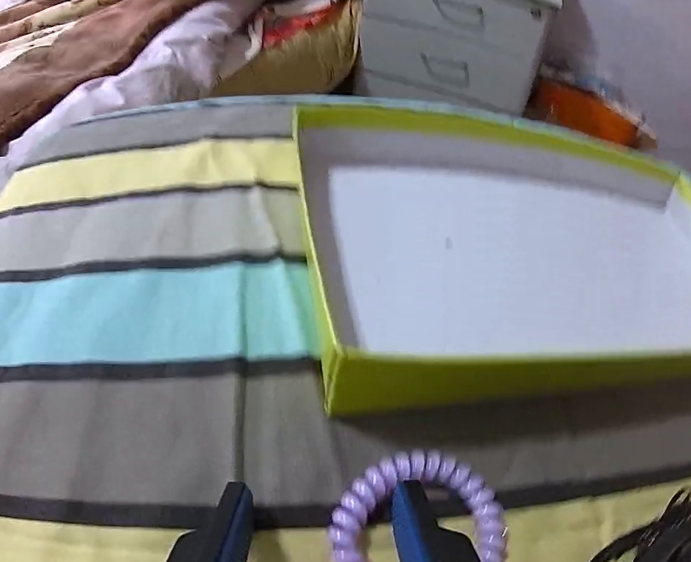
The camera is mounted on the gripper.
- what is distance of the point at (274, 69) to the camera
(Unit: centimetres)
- About 73.9cm.
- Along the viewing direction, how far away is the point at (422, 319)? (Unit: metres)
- Its depth is about 0.168m.
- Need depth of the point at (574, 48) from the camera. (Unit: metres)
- 1.076m or so.
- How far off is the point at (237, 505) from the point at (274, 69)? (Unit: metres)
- Looks like 0.781m.
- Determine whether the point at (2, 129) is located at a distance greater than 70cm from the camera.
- No.
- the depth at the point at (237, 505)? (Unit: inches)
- 3.9in, roughly.
